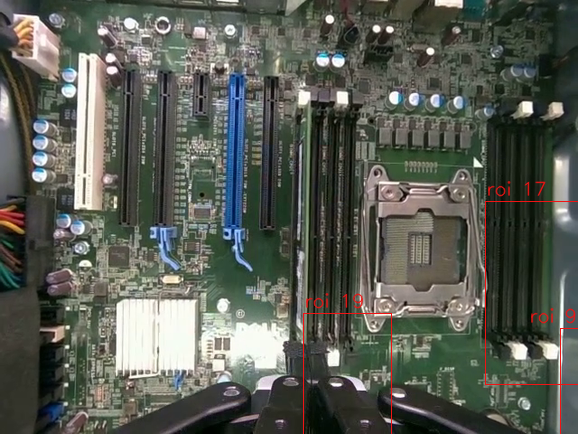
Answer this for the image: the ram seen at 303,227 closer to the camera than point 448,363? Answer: Yes
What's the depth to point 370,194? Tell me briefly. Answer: The depth is 22.1 centimetres.
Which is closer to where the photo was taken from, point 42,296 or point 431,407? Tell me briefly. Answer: Point 431,407 is closer.
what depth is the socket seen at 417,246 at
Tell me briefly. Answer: 22.2 centimetres from the camera.
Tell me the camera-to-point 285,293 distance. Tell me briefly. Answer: Point 285,293 sits about 21.7 centimetres away.
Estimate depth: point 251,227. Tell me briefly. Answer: 21.6 centimetres.
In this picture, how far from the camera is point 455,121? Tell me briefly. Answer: The camera is 22.7 centimetres from point 455,121.
